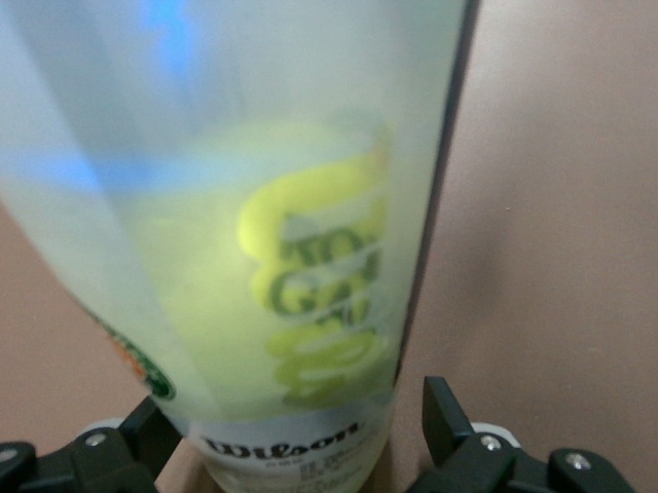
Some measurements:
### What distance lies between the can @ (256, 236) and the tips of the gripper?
Approximately 11.3 cm.

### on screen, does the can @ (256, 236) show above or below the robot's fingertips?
Above.

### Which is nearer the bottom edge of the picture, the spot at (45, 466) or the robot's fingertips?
The spot at (45, 466).

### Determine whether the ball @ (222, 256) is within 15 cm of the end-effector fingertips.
Yes.

